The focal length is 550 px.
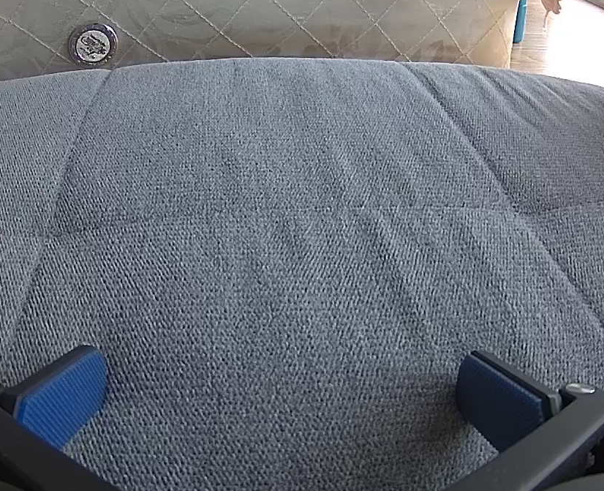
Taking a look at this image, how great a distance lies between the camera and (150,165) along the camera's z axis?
23.1 cm

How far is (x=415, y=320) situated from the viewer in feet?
0.554

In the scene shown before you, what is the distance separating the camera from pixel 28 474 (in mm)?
66

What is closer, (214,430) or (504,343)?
(214,430)

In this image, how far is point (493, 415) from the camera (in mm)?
124

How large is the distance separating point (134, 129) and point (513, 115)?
20.7 centimetres

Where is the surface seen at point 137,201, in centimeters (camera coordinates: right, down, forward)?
(-6.5, -1.7, 21.1)

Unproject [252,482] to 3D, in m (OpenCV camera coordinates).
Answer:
(-0.012, 0.058, 0.125)

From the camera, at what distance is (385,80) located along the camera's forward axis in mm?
315

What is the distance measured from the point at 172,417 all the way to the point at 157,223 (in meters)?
0.085

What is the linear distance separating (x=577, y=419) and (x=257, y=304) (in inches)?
4.27

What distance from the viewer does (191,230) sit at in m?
0.198

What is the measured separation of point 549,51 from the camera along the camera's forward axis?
746 mm

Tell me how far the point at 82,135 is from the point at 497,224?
0.644 ft

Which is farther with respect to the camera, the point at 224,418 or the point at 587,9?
the point at 587,9

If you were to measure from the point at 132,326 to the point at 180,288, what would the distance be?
0.070 feet

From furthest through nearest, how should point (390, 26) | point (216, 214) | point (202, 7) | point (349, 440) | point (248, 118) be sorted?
point (390, 26) > point (202, 7) > point (248, 118) > point (216, 214) > point (349, 440)

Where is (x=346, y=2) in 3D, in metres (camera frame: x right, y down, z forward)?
(0.043, -0.228, 0.480)

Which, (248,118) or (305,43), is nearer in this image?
(248,118)

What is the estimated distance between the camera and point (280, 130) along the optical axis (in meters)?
0.258

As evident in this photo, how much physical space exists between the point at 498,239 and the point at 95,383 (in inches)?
5.98

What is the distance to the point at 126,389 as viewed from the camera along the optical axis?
0.143 metres

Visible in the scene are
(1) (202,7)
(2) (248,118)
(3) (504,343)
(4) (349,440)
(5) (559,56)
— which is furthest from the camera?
(5) (559,56)
